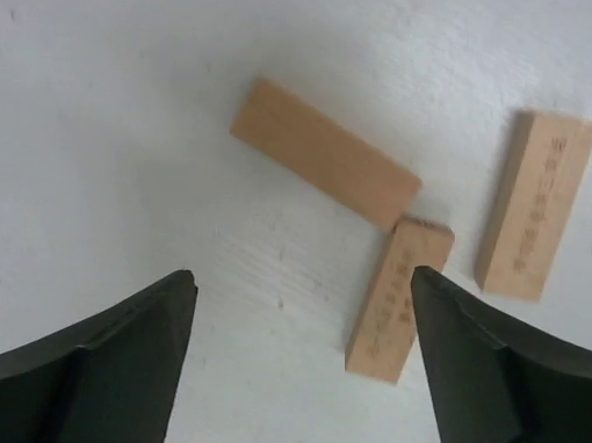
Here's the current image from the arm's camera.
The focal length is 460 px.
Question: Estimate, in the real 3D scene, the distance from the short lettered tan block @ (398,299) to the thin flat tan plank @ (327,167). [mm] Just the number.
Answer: 64

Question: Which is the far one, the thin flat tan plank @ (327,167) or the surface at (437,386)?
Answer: thin flat tan plank @ (327,167)

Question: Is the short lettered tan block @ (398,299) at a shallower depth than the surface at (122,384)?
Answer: No.

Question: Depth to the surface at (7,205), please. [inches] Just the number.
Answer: 8.3

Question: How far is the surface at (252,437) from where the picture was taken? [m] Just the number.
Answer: 0.241

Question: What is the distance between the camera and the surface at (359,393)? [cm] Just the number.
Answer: 22.5

